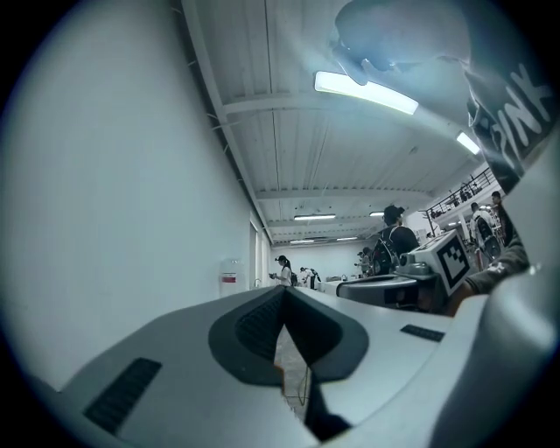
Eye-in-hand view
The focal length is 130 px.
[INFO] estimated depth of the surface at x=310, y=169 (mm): 2287
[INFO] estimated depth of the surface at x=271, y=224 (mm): 3992
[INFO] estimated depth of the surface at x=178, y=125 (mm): 780
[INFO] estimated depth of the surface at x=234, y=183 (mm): 2143
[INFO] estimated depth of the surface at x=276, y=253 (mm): 4428
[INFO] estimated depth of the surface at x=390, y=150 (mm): 1721
